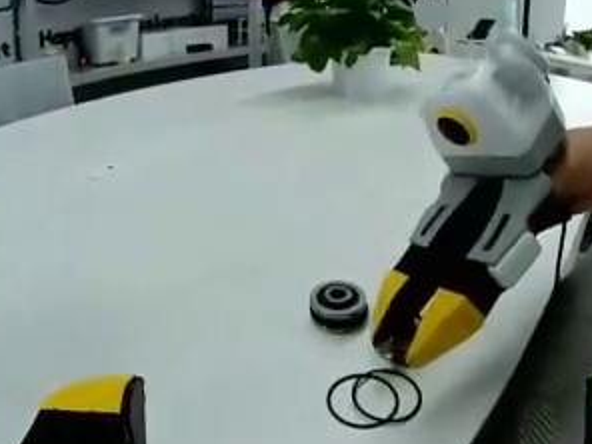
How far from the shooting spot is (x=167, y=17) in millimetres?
2680

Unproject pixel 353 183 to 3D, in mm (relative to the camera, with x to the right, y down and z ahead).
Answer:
(73, -50, 542)

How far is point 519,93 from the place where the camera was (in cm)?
20.5

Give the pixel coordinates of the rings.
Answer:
(373,397)

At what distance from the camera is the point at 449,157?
0.26 m

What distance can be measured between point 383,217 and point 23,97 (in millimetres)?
1127

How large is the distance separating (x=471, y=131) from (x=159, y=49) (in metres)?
2.59

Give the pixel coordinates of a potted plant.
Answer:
(351, 21)

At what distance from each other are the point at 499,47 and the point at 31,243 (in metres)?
0.50

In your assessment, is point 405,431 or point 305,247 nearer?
point 405,431

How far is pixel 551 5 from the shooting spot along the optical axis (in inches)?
168.92

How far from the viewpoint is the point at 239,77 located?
52.18 inches

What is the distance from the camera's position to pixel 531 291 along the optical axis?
0.32 metres

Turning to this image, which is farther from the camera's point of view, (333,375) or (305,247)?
(305,247)

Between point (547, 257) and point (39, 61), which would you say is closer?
point (547, 257)

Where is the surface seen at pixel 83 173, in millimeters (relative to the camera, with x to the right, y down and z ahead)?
(-342, -70, 611)

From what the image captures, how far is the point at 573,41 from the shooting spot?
3.43m

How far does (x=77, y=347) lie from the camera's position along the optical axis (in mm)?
291

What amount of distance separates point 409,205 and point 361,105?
517mm
